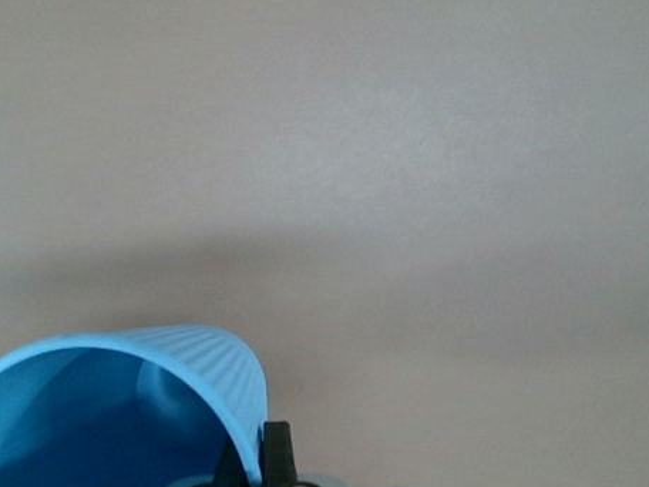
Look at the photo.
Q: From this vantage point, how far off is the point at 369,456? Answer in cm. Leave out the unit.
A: 38
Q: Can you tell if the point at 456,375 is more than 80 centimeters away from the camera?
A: Nope
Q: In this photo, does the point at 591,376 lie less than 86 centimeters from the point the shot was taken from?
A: Yep
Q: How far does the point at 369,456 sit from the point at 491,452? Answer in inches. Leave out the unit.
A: 3
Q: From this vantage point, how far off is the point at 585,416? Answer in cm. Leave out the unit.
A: 39
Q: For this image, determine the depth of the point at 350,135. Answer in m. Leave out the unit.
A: 0.36
